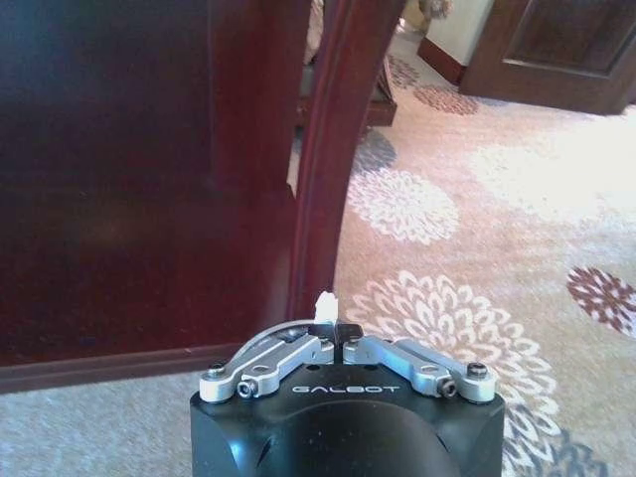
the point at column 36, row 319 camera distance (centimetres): 63.9
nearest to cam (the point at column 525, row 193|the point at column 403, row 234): point at column 403, row 234
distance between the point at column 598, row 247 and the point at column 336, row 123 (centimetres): 103.2
